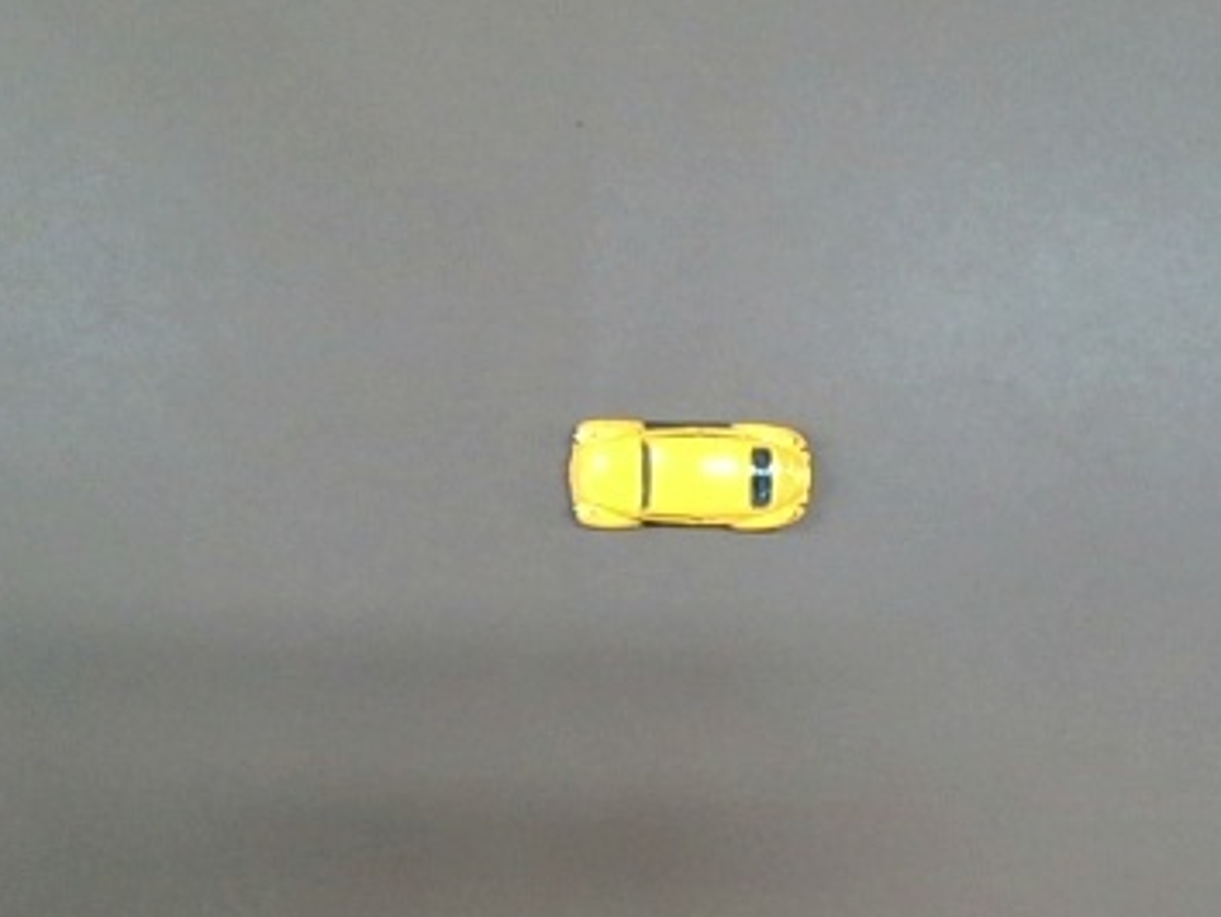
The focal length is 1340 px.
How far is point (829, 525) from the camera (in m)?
0.599
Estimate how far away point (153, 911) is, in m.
0.631
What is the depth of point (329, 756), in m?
0.619
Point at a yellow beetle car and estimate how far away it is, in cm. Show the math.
Position in the image: (691, 477)
Opposite edges: (567, 473), (812, 478)
Size in pixels = sqrt((812 - 567)**2 + (478 - 473)**2) = 245 px
Real size ~ 10.4 cm
Depth = focal length * real size / size in pixels = 1340 * 10.4 / 245 = 56.9 cm
